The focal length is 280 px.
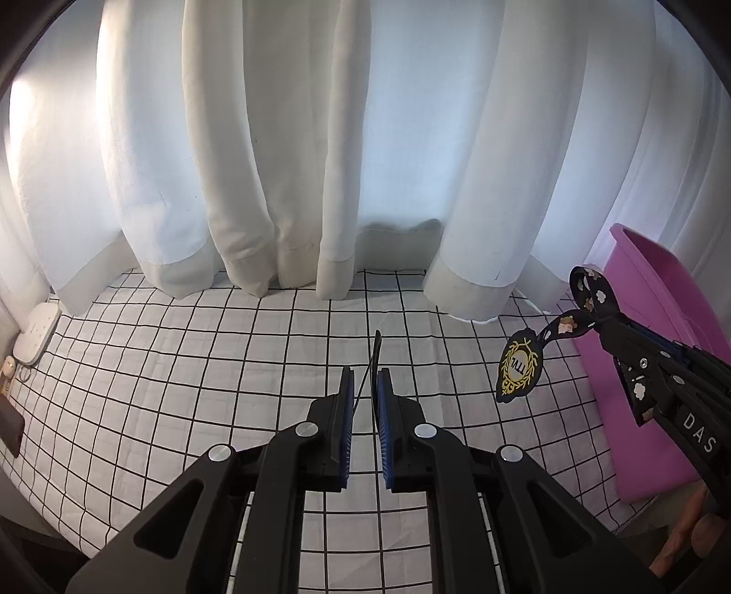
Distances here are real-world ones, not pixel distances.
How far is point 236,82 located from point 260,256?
0.687 ft

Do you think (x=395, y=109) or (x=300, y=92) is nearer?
(x=300, y=92)

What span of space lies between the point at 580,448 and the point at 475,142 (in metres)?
0.37

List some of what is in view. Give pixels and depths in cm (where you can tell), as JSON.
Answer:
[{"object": "checked sheet", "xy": [183, 366], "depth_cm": 27.7}, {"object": "thin black clip", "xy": [376, 347]}]

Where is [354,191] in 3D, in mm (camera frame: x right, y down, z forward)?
(-11, -110, 257)

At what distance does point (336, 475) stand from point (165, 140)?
0.33 meters

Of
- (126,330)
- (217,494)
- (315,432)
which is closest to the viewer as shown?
(217,494)

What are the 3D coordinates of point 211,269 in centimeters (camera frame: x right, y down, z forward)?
(-22.4, -5.2, 36.1)

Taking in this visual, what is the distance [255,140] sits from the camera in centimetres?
22.6

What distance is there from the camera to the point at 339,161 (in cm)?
22.7

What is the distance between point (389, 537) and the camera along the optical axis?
183mm

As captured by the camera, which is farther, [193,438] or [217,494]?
[193,438]

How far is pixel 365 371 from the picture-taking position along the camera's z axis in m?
0.30

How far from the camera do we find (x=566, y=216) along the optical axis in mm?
295

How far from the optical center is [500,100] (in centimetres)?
17.8

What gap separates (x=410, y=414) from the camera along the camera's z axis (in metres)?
0.09

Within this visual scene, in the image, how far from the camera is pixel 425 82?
0.726 feet

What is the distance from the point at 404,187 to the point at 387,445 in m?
0.31
